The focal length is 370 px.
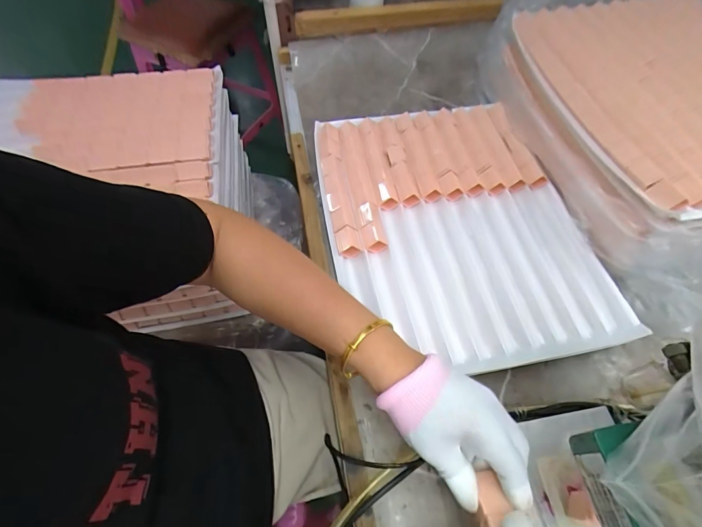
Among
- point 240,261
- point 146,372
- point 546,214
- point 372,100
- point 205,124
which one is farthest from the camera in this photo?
point 372,100

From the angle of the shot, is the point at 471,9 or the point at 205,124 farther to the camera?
the point at 471,9

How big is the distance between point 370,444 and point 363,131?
1.313 ft

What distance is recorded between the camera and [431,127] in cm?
55.4

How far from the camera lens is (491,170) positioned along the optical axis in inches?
20.06

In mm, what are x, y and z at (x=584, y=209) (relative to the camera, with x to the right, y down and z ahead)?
(288, -67, 462)

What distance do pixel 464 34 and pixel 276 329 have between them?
0.65m

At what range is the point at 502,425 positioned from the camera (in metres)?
0.27

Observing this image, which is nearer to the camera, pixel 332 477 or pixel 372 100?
pixel 332 477

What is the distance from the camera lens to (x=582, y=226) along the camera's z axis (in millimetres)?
468

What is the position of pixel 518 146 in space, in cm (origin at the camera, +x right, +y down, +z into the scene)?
(23.6, -16.5, 52.8)

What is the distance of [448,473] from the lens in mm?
277

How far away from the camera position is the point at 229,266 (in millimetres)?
320

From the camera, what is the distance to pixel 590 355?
42.7 cm

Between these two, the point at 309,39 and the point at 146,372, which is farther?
the point at 309,39

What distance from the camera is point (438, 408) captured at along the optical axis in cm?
26.4

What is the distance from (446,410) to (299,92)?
597mm

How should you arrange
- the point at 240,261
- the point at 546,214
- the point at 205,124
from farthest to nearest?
1. the point at 205,124
2. the point at 546,214
3. the point at 240,261

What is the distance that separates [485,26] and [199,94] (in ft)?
1.74

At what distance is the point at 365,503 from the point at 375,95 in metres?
0.60

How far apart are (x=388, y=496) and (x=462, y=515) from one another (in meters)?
0.07

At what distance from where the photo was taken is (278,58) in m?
0.68

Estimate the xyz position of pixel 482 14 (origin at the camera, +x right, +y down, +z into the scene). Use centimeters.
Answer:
(25.2, -47.6, 71.8)
